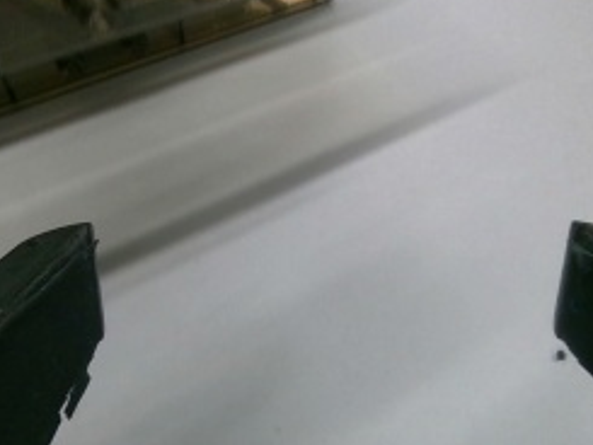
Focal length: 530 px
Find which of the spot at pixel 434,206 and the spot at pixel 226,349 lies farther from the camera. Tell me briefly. The spot at pixel 434,206 lies farther out.
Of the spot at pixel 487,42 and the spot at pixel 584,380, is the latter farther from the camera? no
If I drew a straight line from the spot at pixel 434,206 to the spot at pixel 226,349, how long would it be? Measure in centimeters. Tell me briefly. ~9.1 cm
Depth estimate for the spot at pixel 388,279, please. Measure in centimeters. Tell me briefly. The camera is 17.6 cm from the spot at pixel 388,279.
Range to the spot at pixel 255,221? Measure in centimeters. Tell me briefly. 18.4 cm from the camera.
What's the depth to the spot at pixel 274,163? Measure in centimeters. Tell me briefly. Estimated at 19.9 cm.
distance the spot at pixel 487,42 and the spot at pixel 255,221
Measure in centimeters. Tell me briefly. Just about 14.9 cm.
